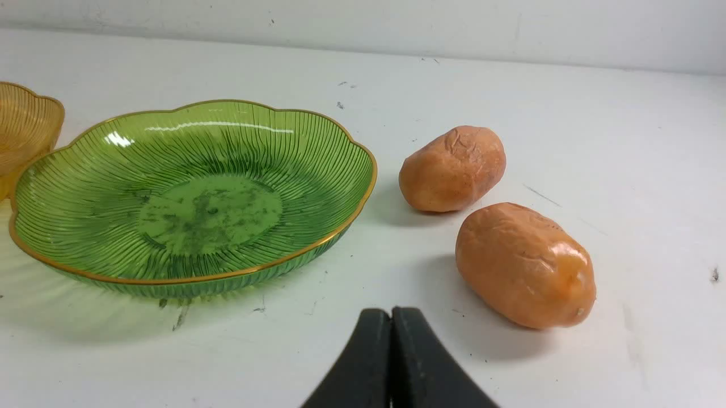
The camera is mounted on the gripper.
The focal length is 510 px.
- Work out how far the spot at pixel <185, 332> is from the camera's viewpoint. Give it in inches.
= 12.1
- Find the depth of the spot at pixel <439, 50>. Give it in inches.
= 28.4
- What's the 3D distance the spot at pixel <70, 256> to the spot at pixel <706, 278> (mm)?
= 432
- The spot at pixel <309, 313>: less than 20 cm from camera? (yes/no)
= no
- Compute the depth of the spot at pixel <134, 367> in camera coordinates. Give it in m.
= 0.284
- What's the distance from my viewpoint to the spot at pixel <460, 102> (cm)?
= 60.1
